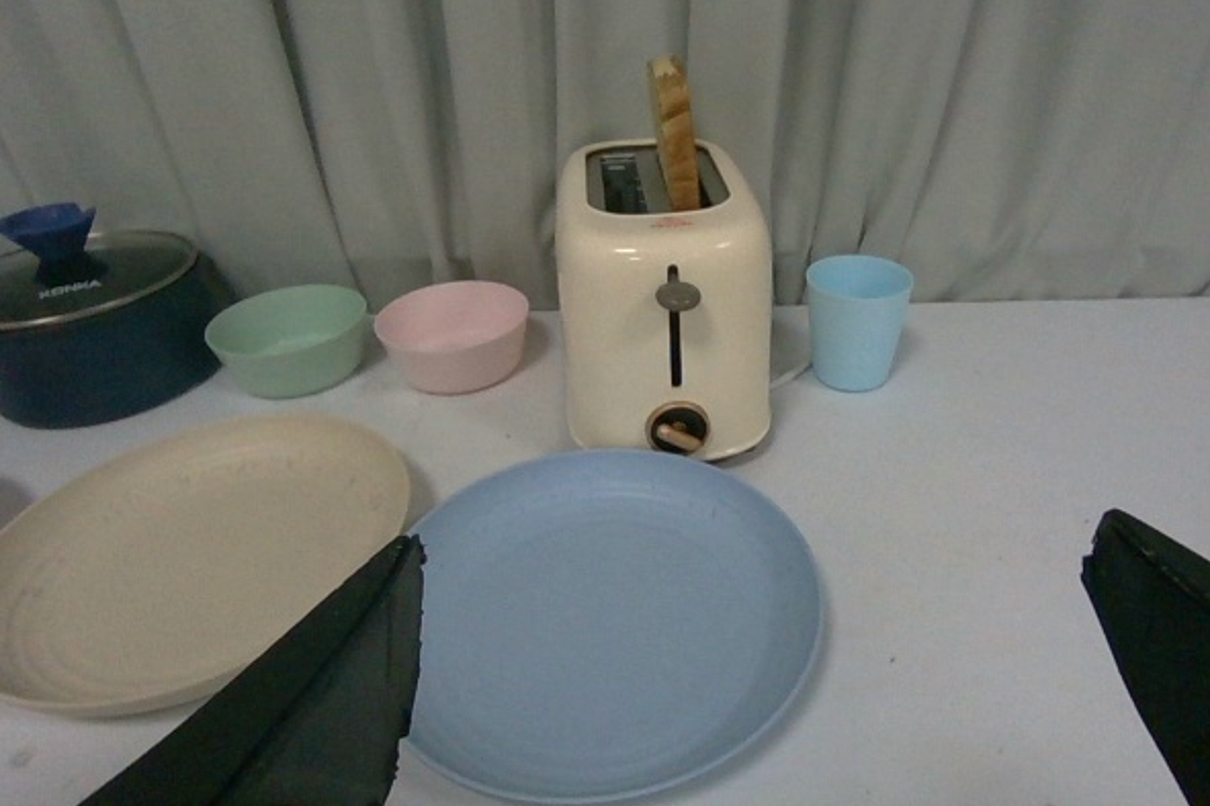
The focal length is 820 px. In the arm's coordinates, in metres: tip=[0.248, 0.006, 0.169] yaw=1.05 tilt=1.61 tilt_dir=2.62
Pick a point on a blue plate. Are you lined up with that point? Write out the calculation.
Blue plate: at (617, 616)
Going straight down, the gripper lands: below the picture
Gap right in the picture ≈ -0.036 m
Gap up in the picture ≈ 0.231 m
Picture right, in the arm's axes = (cos(yaw), sin(yaw)) = (cos(1.05), sin(1.05)) = (0.498, 0.867)
Picture up, in the arm's axes = (-sin(yaw), cos(yaw)) = (-0.867, 0.498)
Move = gap right · picture right + gap up · picture up = -0.036 · (0.498, 0.867) + 0.231 · (-0.867, 0.498) = (-0.218, 0.084) m
Target = tip + move = (0.248, 0.006) + (-0.218, 0.084) = (0.030, 0.090) m
Distance to move = √((-0.218)² + 0.084²) = 0.234 m
Lined up (within 0.02 m)? 0.234 ≥ 0.02, so no
